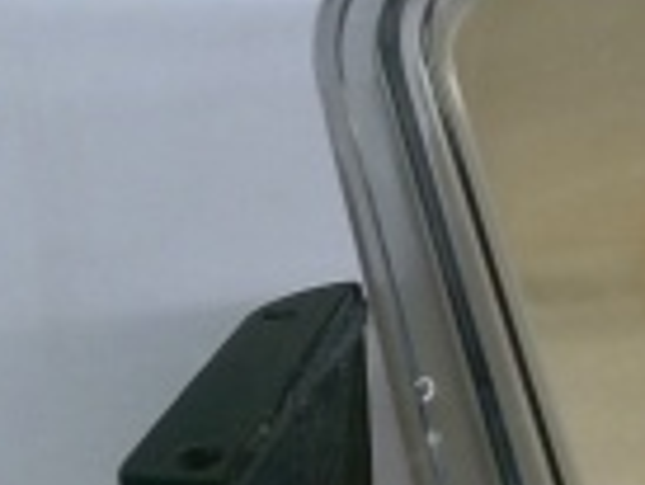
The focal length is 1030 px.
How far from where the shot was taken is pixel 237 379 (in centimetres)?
8.4

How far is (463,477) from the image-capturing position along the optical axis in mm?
95

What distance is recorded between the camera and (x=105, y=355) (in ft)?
0.610

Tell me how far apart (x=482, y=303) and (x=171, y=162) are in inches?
5.01

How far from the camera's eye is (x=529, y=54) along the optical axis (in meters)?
0.146

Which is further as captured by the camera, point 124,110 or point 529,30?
point 124,110

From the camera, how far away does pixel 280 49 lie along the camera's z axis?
0.228m

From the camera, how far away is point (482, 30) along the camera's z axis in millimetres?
140

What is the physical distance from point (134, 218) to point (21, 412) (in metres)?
0.041

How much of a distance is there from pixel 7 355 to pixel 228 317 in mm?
36

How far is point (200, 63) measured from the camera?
224 mm

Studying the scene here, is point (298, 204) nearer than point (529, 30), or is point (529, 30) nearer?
point (529, 30)

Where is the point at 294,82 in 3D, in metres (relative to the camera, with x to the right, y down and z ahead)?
(-0.005, -0.033, 0.223)

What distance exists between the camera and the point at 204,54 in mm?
225

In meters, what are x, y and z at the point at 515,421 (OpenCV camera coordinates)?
(0.019, 0.018, 0.099)

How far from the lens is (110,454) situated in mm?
176

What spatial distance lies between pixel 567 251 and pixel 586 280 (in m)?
0.011

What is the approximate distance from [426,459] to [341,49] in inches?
1.91

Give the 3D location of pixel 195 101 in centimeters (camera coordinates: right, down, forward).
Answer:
(-2.4, -2.8, 21.8)

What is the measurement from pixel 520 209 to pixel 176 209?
6.7 cm

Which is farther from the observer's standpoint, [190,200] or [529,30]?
[190,200]
